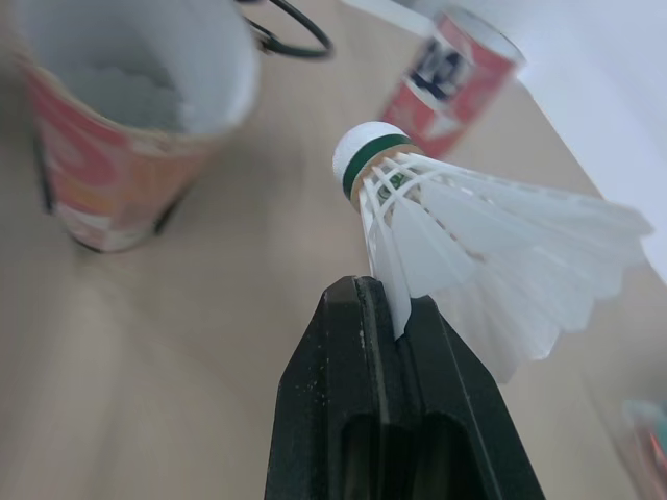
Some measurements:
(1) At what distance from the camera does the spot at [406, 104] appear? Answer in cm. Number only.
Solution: 30.3
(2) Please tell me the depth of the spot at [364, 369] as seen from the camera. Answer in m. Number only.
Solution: 0.062
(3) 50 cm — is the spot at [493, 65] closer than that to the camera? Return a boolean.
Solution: True
